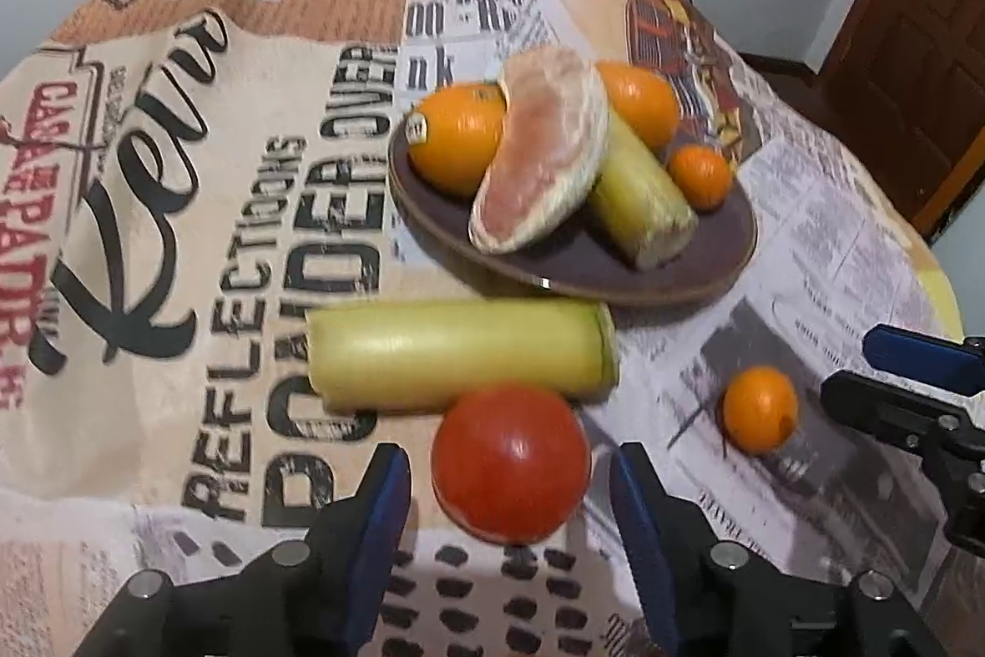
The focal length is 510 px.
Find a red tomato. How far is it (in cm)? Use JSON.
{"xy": [509, 448], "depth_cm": 13.9}
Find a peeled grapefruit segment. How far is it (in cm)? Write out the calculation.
Location: (546, 165)
Opposite edges: (499, 144), (602, 166)
Size in the image = sqrt((602 - 499)**2 + (166 - 144)**2) = 105 px
Physical size ~ 4.3 cm
Distance = focal length * physical size / size in the image = 510 * 4.3 / 105 = 20.9 cm
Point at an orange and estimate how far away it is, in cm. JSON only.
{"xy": [760, 411], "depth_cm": 17.8}
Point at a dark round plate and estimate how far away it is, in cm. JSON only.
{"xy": [574, 260], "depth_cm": 22.6}
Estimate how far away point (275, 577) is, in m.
0.065
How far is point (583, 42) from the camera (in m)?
0.356
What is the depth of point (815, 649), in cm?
5.8
